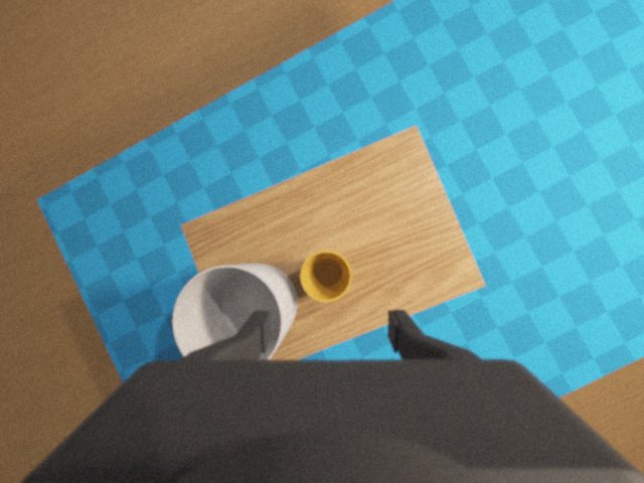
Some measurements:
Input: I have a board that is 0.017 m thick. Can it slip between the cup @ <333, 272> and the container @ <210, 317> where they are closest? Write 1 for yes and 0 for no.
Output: 1
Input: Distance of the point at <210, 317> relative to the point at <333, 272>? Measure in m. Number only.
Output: 0.199
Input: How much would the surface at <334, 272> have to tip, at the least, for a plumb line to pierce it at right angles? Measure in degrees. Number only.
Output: 0
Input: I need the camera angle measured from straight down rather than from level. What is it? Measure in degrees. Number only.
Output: 4
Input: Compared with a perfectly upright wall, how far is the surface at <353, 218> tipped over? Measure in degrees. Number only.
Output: 90
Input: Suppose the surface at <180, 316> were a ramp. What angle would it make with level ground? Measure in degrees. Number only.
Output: 90
